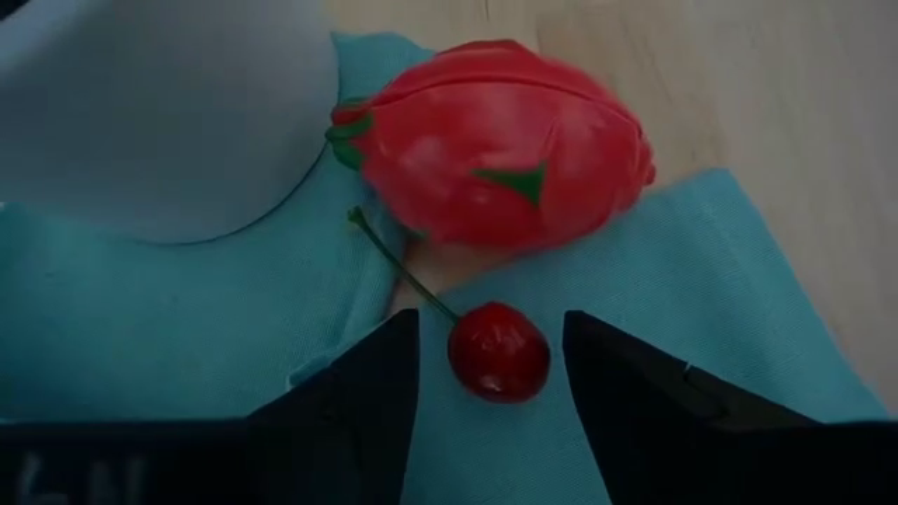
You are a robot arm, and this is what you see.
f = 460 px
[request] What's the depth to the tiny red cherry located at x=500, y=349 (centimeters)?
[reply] 10.2 cm
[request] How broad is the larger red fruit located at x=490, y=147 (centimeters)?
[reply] 5.3 cm
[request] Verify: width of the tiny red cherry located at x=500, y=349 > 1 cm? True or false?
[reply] True
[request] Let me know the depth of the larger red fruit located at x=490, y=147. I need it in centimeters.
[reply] 8.8 cm
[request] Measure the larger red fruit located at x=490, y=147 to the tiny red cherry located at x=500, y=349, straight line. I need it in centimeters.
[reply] 4.4 cm
